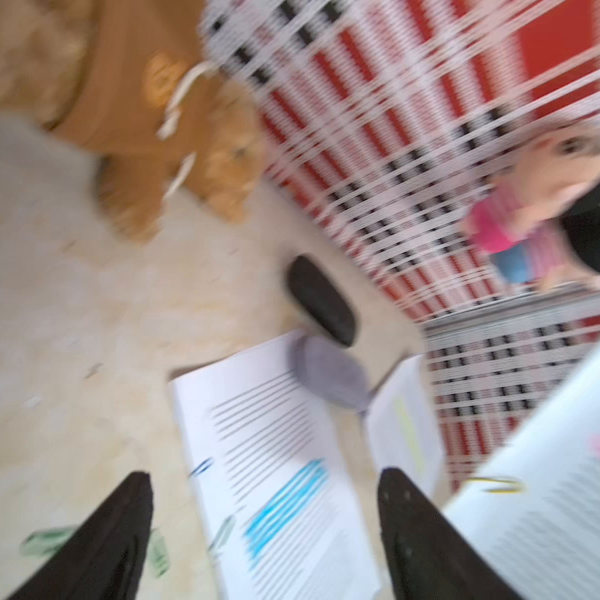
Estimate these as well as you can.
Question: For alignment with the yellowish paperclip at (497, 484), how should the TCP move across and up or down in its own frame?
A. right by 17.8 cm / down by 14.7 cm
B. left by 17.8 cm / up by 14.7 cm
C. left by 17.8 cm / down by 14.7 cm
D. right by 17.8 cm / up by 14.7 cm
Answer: A

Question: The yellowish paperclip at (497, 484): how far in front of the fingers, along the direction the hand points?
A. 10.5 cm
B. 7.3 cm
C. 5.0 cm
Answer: A

